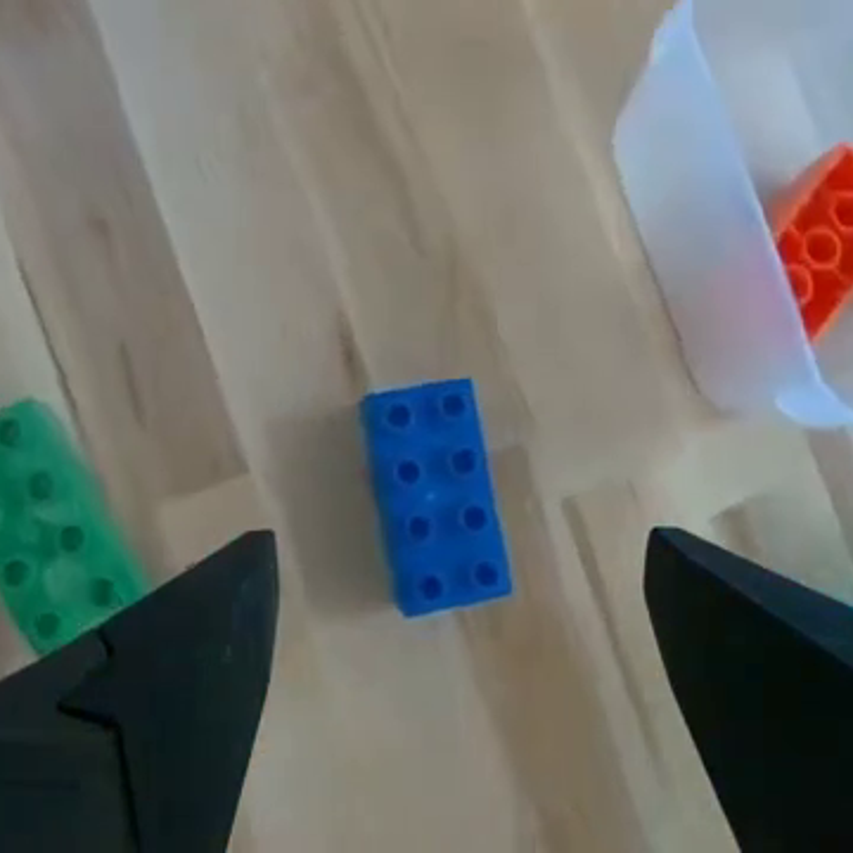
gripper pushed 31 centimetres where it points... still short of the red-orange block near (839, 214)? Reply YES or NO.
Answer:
NO
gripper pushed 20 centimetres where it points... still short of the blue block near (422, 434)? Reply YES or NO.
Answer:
NO
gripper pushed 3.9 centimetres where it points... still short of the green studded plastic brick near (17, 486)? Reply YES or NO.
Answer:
YES
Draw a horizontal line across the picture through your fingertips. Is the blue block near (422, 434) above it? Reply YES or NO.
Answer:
YES
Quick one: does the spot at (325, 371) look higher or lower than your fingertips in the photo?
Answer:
Higher
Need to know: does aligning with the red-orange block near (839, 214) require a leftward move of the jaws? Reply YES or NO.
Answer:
NO
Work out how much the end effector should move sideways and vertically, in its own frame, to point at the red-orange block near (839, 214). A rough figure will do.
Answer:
Right: 13 centimetres and up: 3 centimetres
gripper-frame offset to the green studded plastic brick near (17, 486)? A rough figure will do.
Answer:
Left: 11 centimetres, down: 3 centimetres and forward: 9 centimetres
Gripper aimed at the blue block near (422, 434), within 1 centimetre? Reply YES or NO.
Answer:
NO
